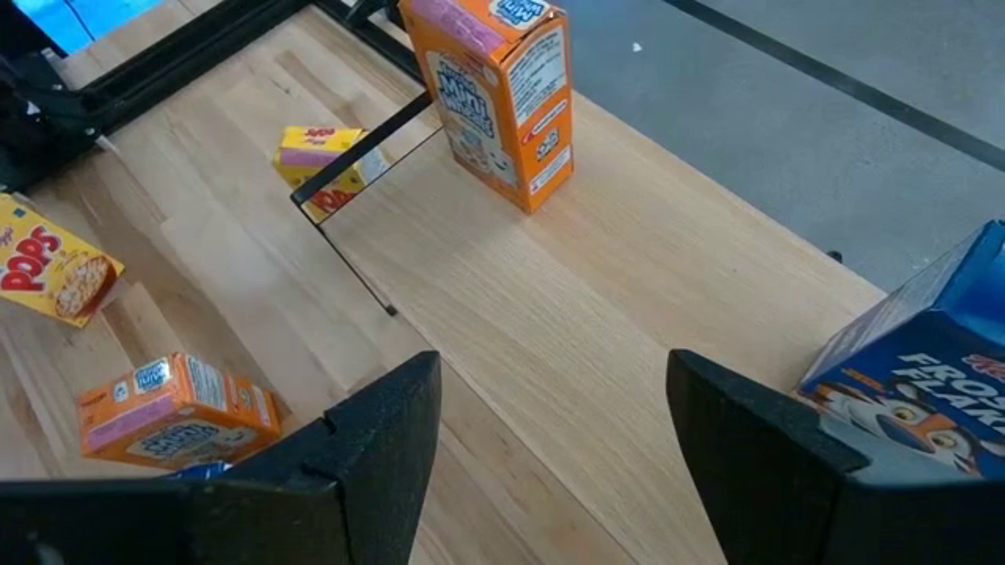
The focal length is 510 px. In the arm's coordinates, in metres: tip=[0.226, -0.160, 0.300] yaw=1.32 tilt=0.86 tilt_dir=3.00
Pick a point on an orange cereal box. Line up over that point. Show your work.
Orange cereal box: pixel (487, 101)
Where the gripper would land: (574, 477)
Error right in the image ≈ -0.032 m
Error up in the image ≈ 0.160 m
Image right, in the arm's axes = (cos(yaw), sin(yaw)) = (cos(1.32), sin(1.32)) = (0.248, 0.969)
Image up, in the arm's axes = (-sin(yaw), cos(yaw)) = (-0.969, 0.248)
Move = error right × image right + error up × image up = -0.032 × (0.248, 0.969) + 0.160 × (-0.969, 0.248) = (-0.163, 0.009) m
New position = tip + move = (0.226, -0.160) + (-0.163, 0.009) = (0.063, -0.151) m
Distance to move = √((-0.163)² + 0.009²) = 0.163 m
Lined up to begin with (within 0.02 m)? 0.163 ≥ 0.02, so no
